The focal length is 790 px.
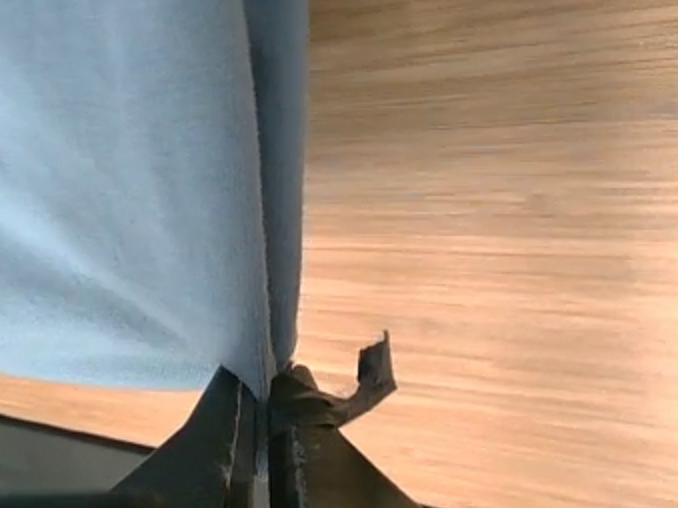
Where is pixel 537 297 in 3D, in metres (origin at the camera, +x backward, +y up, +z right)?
(-0.185, -0.010, 0.046)

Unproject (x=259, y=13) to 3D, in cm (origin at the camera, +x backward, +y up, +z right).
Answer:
(-14.9, 4.6, -1.5)

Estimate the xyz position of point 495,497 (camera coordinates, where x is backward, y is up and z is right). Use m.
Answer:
(-0.251, -0.078, 0.049)

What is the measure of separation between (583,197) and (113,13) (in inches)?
4.03

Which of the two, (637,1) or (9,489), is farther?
(9,489)

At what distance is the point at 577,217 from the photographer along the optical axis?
16.6 cm

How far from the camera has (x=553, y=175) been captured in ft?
0.530

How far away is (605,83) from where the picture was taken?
0.144m

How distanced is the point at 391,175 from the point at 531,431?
0.090 metres

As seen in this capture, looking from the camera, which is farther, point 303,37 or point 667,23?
point 303,37

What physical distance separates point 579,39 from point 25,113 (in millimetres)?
132

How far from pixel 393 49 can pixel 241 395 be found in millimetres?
76

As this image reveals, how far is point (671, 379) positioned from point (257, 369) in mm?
108

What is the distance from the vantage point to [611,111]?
148 millimetres

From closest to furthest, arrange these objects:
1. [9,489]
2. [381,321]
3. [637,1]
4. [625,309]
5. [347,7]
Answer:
1. [637,1]
2. [347,7]
3. [625,309]
4. [381,321]
5. [9,489]

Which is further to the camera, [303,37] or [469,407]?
[469,407]

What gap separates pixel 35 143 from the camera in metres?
0.198

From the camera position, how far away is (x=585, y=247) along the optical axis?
0.171 metres

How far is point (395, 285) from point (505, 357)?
3.4 cm

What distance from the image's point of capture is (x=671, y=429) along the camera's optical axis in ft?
0.651

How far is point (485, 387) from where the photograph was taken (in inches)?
8.46

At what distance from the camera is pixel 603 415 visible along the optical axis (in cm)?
20.5

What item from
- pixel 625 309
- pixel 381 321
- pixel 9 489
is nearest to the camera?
pixel 625 309
